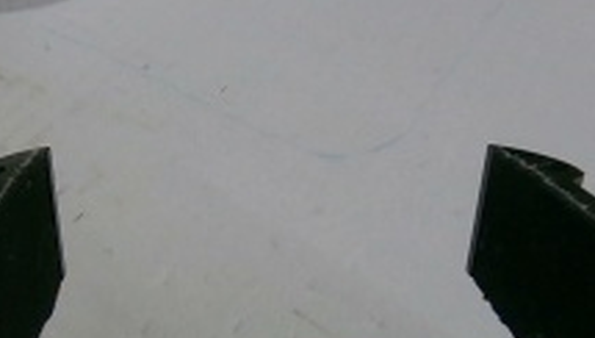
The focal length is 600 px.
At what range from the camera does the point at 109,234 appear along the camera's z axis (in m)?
0.202

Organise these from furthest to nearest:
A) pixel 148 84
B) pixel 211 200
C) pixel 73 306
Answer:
pixel 148 84 > pixel 211 200 > pixel 73 306

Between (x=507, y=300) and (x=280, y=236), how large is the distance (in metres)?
0.113

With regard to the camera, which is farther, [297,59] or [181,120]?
[297,59]

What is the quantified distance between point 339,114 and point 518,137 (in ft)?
0.236

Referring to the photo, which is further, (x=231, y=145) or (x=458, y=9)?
(x=458, y=9)

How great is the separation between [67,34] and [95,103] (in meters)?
0.055

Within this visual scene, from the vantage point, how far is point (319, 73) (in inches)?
10.82

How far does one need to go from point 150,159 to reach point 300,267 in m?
0.074

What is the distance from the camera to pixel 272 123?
24.9 cm

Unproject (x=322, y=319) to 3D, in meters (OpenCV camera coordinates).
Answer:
(0.007, 0.047, 0.188)

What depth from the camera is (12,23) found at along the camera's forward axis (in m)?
0.284

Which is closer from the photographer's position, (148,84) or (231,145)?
(231,145)

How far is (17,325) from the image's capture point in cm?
8.7

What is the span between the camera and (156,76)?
0.265 metres

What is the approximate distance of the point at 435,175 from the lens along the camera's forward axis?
237 millimetres

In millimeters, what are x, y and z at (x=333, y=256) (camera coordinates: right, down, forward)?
(12, 30, 205)

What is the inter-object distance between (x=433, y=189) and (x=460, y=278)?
0.129 feet

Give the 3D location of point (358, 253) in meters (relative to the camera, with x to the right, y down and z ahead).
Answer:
(0.020, 0.029, 0.208)

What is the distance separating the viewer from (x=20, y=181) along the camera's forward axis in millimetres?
92

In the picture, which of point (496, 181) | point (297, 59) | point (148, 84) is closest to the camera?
point (496, 181)

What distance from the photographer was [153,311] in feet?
0.601

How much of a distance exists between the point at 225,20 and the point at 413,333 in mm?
180
